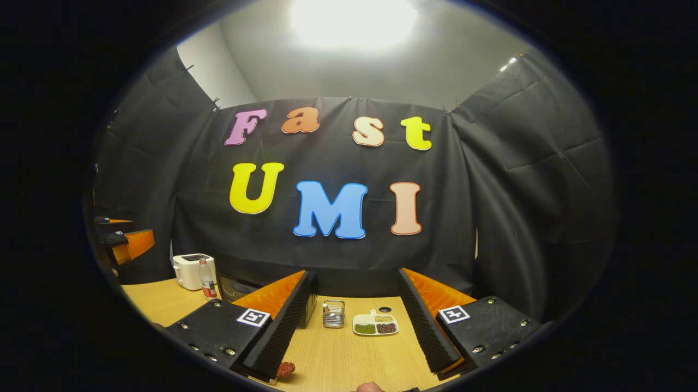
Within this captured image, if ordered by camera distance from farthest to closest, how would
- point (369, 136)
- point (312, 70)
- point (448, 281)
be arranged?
point (312, 70) > point (369, 136) > point (448, 281)

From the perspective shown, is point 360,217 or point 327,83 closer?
point 360,217

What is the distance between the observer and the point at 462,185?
77.9 cm

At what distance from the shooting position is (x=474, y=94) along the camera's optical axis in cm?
70.5

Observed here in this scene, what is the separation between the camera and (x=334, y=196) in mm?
792

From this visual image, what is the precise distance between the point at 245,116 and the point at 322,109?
56.7 centimetres

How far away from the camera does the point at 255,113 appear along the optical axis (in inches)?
37.01

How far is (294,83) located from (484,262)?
8.496ft

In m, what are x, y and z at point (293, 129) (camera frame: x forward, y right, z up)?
(0.894, -0.325, 0.460)

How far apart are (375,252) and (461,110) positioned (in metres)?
1.138

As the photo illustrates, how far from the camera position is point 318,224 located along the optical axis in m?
0.759

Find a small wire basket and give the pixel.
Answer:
[333, 314]

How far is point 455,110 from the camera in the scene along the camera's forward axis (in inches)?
35.58

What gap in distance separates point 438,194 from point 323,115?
0.822 meters

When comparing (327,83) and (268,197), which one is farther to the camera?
(327,83)

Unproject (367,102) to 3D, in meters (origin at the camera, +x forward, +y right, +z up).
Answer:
(0.971, 0.115, 0.718)

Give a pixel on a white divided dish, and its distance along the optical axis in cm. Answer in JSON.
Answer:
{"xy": [375, 323], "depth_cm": 43.0}

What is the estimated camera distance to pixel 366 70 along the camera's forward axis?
1.372 m

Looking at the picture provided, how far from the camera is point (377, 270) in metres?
0.711
